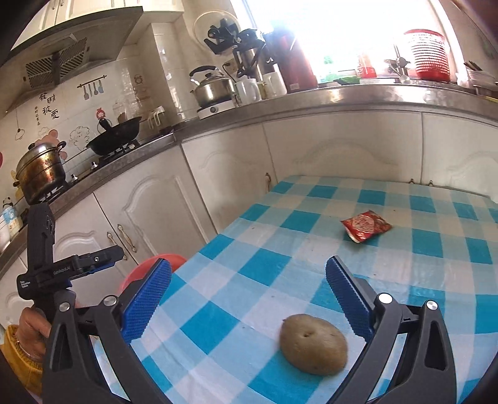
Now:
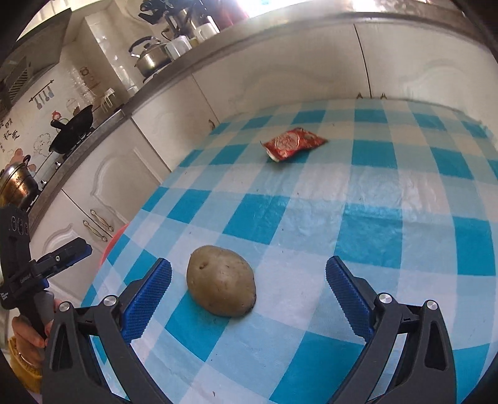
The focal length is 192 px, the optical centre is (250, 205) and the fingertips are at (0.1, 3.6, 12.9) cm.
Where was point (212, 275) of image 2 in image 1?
[321, 343]
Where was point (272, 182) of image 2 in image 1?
[352, 261]
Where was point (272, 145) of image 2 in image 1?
[350, 224]
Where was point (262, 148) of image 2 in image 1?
[339, 225]
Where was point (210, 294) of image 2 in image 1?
[319, 359]
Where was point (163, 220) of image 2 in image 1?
[234, 275]
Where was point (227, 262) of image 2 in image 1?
[331, 332]
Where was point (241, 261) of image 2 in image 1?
[338, 330]
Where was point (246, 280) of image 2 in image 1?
[344, 346]
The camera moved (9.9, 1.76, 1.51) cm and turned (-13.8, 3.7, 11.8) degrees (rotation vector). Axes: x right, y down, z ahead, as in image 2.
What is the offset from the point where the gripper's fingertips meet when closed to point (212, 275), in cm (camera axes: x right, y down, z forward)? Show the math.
Same point in image 1: (321, 343)
Lens distortion: too large to triangulate
Depth ≈ 13.6 cm
Right of the camera ≈ -2.8 cm
Down from the camera ≈ 5.2 cm
From the fingertips = (right, down, depth) - fingertips = (-2.8, 5.2, 13.6) - (0.1, 3.6, 12.9) = (-2.9, 1.6, 0.7) cm
Is that point where the fingertips would close? maybe
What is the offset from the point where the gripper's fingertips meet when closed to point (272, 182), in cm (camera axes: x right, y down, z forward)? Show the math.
Same point in image 1: (352, 261)
Lens distortion: too large to triangulate
Depth ≈ 21.9 cm
Right of the camera = (x - centre x) * depth / focal length = (272 - 250) * 21.9 / 192 = 2.5 cm
Down from the camera = (y - centre y) * depth / focal length = (182 - 205) * 21.9 / 192 = -2.6 cm
From the fingertips = (right, down, depth) - fingertips = (2.5, -2.6, 21.9) - (0.1, 3.6, 12.9) = (2.4, -6.2, 9.0) cm
Is that point where the fingertips would close? no
